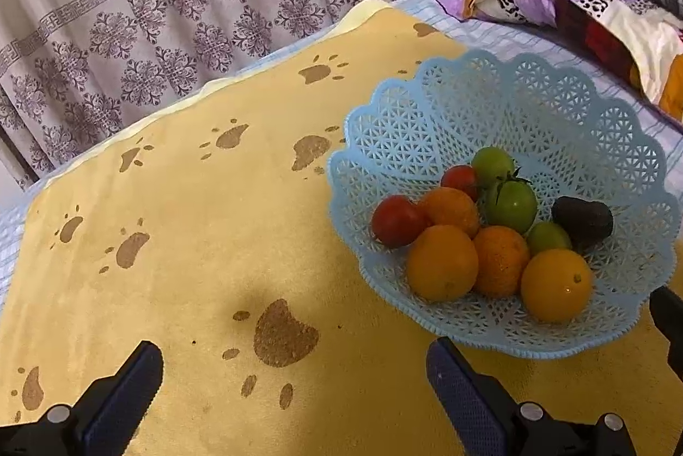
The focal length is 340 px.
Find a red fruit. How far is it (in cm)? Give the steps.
Location: (396, 223)
Endpoints: (378, 240), (414, 204)
Apparent size = √((414 - 378)² + (240 - 204)²) = 51 px
Real size ≈ 2.7 cm
Depth = focal length · real size / apparent size = 340 · 2.7 / 51 = 18.0 cm
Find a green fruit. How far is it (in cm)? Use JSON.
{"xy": [544, 235], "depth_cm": 14.0}
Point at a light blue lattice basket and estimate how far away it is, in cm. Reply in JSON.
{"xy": [386, 156], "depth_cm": 21.3}
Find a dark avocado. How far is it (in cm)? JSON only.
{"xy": [580, 225], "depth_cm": 13.0}
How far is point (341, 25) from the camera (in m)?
0.41
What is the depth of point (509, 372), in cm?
13.0
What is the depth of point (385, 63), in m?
0.33
